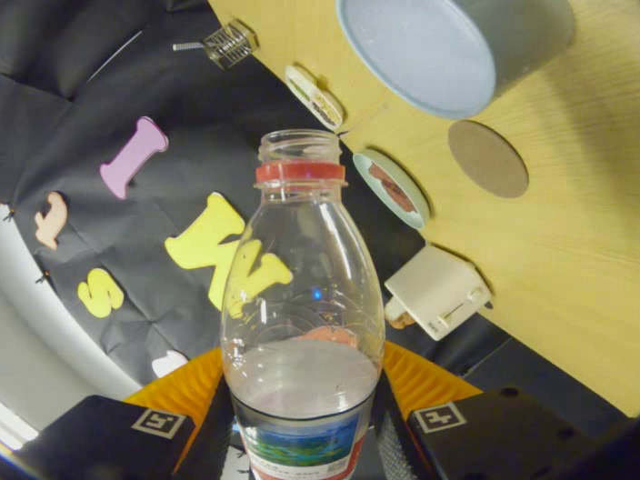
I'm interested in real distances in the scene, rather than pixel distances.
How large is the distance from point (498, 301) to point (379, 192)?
1.297 ft

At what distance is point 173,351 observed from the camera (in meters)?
0.839

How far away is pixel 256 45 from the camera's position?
1.466 ft

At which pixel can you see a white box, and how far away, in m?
(437, 291), 0.523 m

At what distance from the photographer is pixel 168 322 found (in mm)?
824

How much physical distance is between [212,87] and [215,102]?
2.45 inches

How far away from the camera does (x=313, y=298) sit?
0.086 meters

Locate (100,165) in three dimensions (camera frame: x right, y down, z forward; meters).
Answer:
(-0.709, -0.263, 0.720)

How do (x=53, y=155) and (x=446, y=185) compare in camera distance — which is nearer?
(x=446, y=185)

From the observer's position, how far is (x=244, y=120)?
0.738 meters

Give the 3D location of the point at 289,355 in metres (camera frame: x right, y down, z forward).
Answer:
(-0.009, 0.042, 0.085)

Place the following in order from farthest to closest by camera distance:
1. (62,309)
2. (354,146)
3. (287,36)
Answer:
(62,309) > (354,146) > (287,36)

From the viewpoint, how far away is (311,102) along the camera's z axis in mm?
484

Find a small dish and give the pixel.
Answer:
(392, 188)

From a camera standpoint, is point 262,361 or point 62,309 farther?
point 62,309

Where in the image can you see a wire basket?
(229, 44)

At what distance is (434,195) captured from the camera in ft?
1.440

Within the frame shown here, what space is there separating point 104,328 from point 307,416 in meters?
1.135

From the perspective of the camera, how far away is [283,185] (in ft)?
0.300

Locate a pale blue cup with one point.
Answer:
(435, 34)

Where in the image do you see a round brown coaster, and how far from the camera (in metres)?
(487, 158), 0.244 metres

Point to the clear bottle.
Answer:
(301, 284)

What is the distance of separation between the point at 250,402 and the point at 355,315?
0.051m
